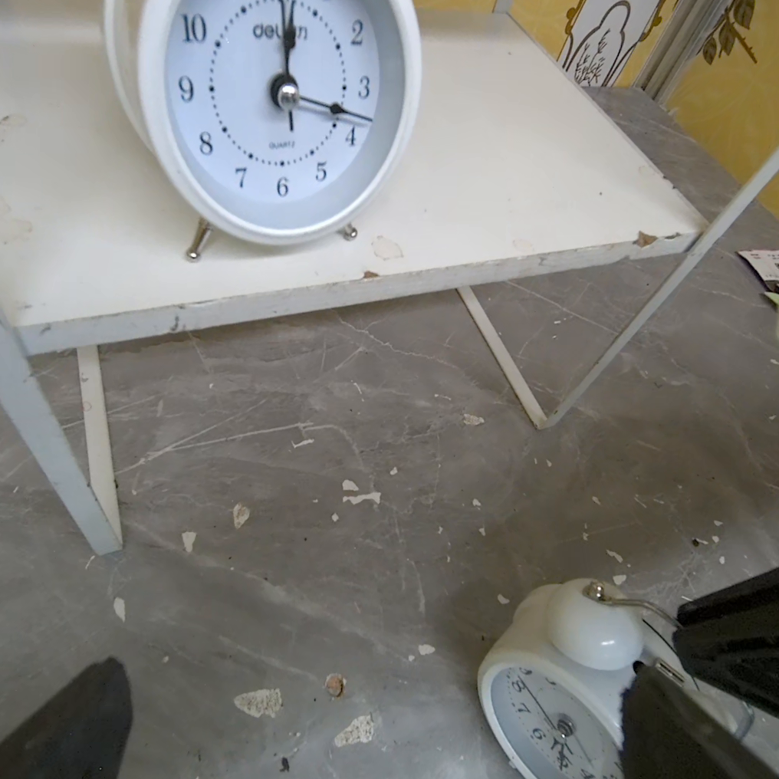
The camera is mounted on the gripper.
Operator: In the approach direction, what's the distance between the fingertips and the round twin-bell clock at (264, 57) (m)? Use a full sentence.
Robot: The forward distance from the fingertips along the gripper's pointing direction to the round twin-bell clock at (264, 57) is 0.091 m.
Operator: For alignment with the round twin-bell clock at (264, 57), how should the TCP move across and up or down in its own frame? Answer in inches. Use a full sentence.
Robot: Aligning the claw with the round twin-bell clock at (264, 57) in the gripper's frame takes 1.0 in left and 4.0 in up.
